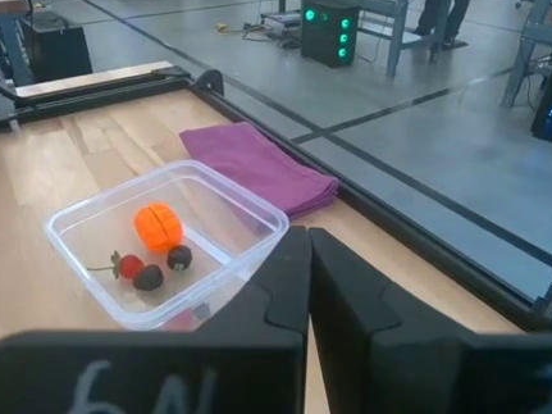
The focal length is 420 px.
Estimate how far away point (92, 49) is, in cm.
386.1
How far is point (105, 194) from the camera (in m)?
0.41
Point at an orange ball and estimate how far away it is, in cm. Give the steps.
Position in the image: (158, 224)
Opposite edges: (147, 205), (170, 250)
Apparent span = √((170 - 147)² + (250 - 205)²) = 51 px
Actual span ≈ 5.2 cm
Distance = focal length · actual span / apparent span = 420 · 5.2 / 51 = 42.8 cm
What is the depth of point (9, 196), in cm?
51.8
